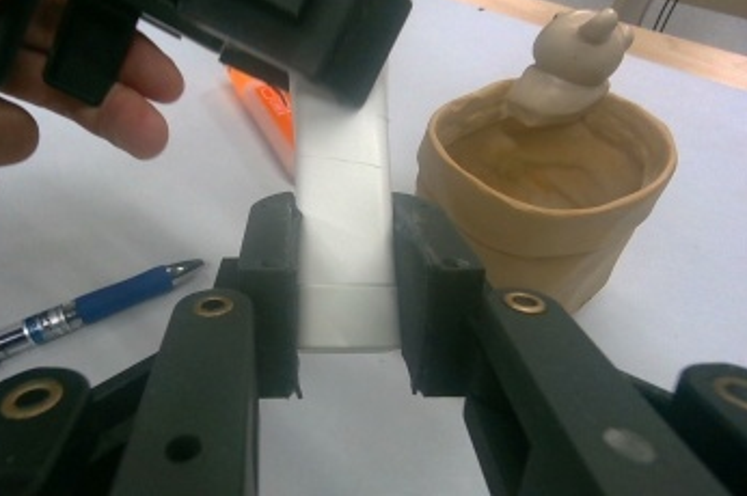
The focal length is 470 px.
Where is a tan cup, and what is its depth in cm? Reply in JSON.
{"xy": [532, 216], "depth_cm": 12.8}
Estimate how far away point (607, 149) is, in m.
0.169
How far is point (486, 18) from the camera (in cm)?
37.6
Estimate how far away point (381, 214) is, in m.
0.088
